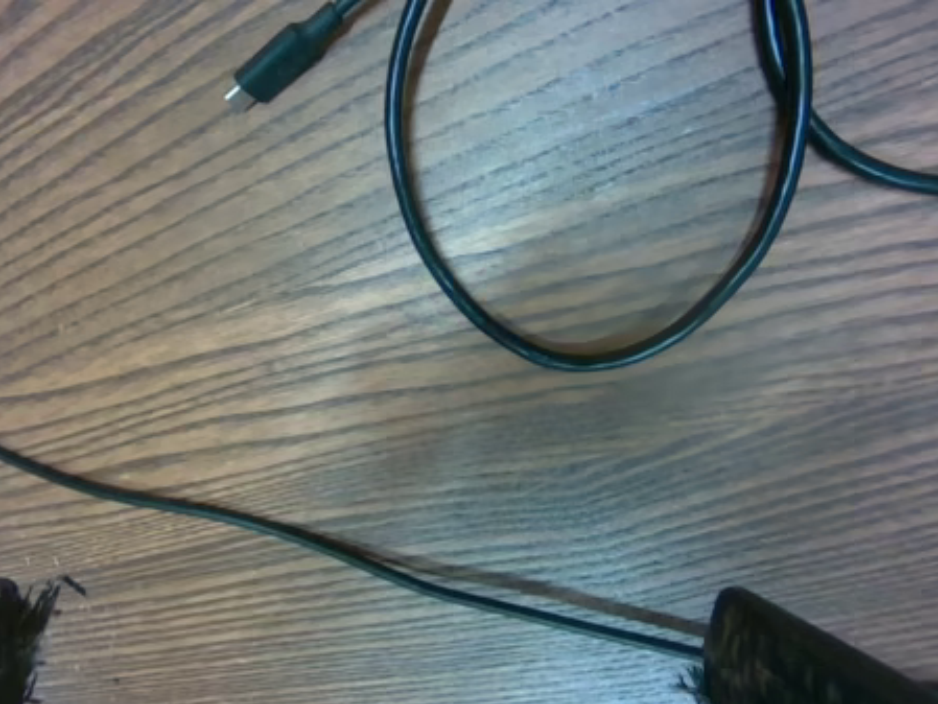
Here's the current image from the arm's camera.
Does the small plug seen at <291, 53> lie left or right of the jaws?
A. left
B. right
A

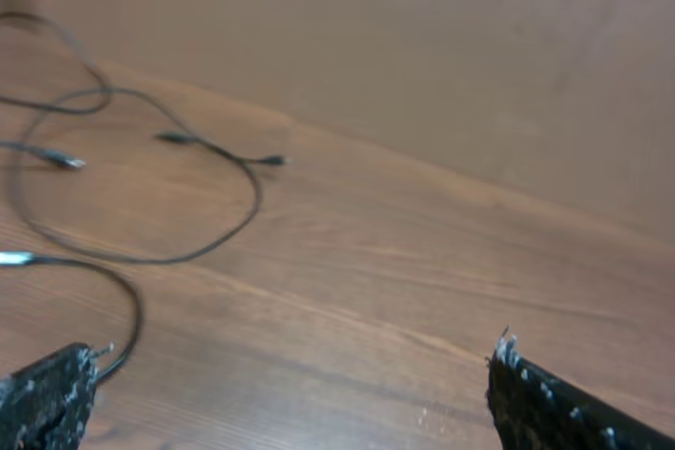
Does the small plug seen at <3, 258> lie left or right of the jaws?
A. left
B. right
A

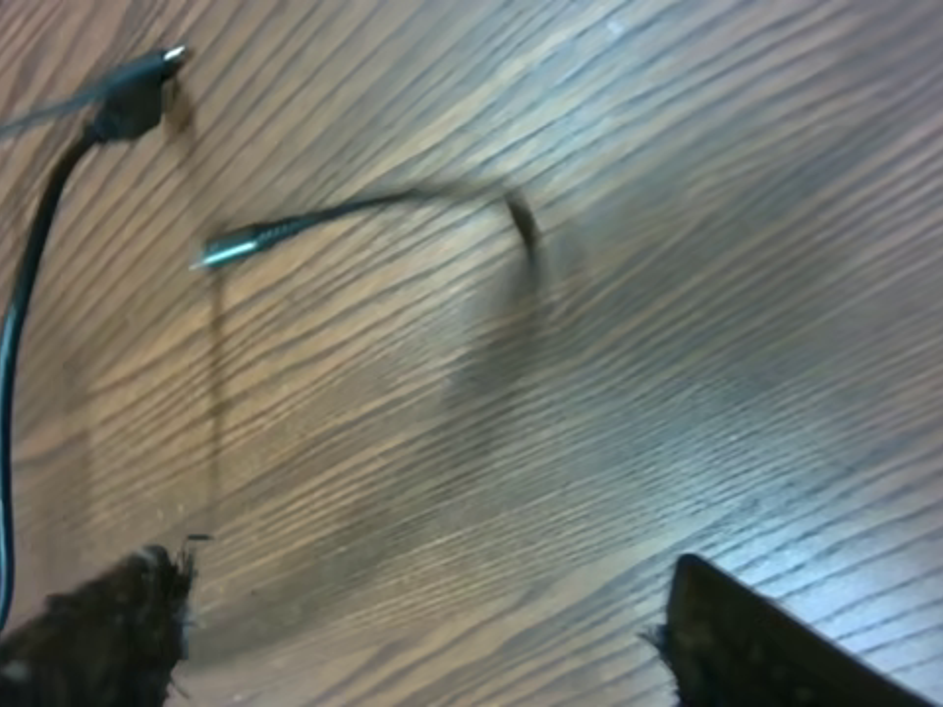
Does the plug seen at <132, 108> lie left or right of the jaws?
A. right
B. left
B

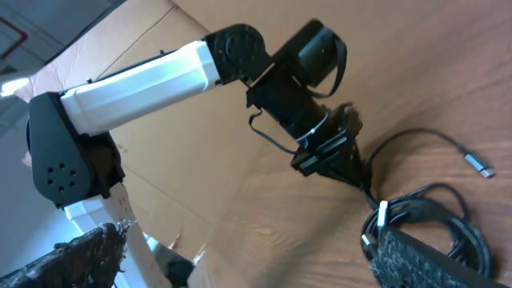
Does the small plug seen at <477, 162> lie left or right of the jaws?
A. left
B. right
B

